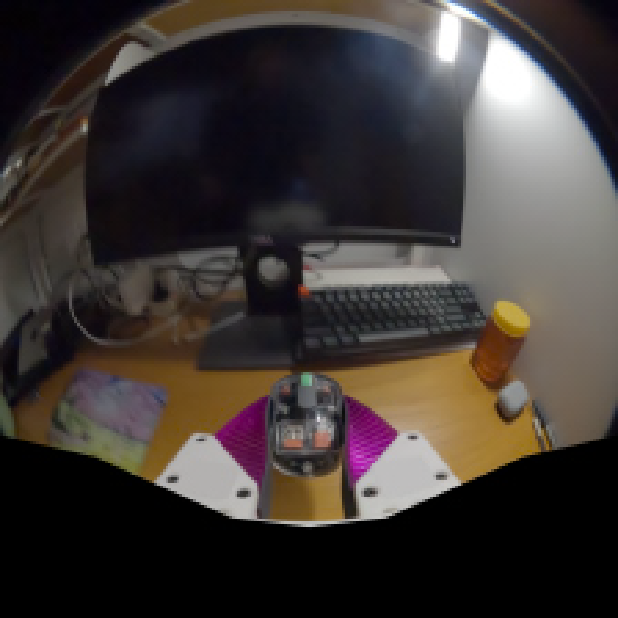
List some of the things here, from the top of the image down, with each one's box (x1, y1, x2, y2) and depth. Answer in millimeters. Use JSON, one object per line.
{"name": "black keyboard", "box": [298, 284, 486, 361], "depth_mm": 356}
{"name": "orange bottle", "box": [472, 301, 530, 386], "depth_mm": 258}

